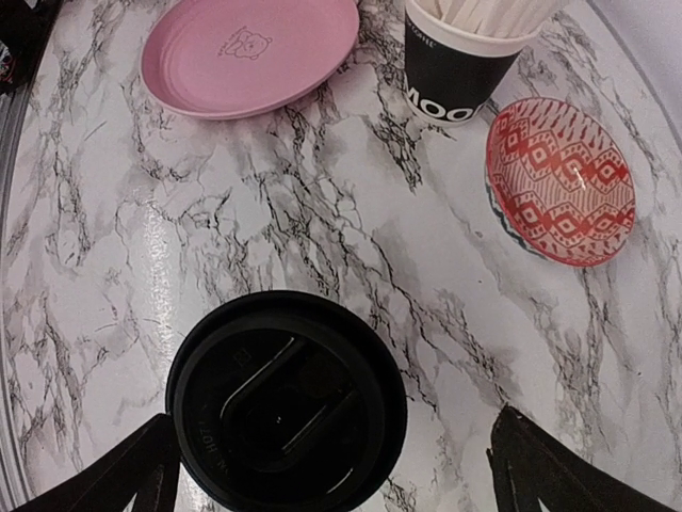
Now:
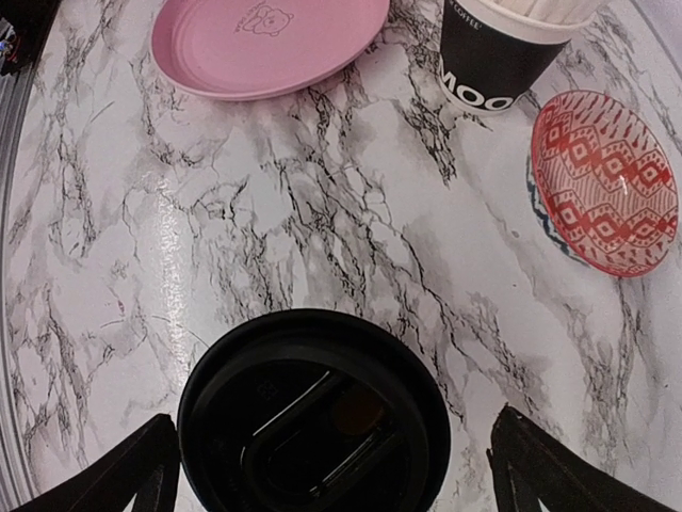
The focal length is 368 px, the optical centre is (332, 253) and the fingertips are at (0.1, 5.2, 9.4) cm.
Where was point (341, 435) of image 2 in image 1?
[307, 397]
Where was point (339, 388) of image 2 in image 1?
[303, 354]
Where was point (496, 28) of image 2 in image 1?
[448, 45]
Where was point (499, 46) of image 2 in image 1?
[454, 61]
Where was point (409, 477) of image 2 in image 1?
[367, 433]
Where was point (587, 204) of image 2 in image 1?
[548, 203]
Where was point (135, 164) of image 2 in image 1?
[127, 179]
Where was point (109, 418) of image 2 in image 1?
[102, 417]
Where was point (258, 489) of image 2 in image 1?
[235, 448]
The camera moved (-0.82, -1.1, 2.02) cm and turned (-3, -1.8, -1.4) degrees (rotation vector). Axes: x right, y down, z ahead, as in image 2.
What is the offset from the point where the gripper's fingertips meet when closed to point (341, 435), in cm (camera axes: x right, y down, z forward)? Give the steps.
Match in image 1: (307, 397)
Lens distortion: too large to triangulate
Depth by eye ≈ 9.5 cm
Right of the camera ≈ 0.3 cm
Down from the camera ≈ 5.1 cm
Offset = (right, down, depth) − fingertips = (0.3, 5.1, 9.5) − (0.1, 5.2, 9.4) = (0.2, -0.1, 0.1) cm
Would the fingertips close on that exact spot? yes
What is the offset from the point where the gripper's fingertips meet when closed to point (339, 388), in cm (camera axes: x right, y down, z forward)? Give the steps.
Match in image 1: (303, 354)
Lens distortion: small
Corrected for the turn = (303, 354) rotated by (3, 1.8, 1.4) degrees = (313, 333)
Shift in y = 333 − 388 = -55 px
Pixels from centre = 333 − 253 = 80 px
Depth = (focal length × move down − pixels from centre × move ahead) / shift = (368 × (-1.1) − 80 × 2.02) / (-55) = (-404.8 − 161.6) / (-55) = -566.4 / (-55) = 10.3 cm
Right of the camera ≈ 0.2 cm
Down from the camera ≈ 4.0 cm
Offset = (right, down, depth) − fingertips = (0.2, 4.0, 10.3) − (0.1, 5.2, 9.4) = (0.1, -1.2, 0.9) cm
Would the fingertips close on that exact spot? maybe
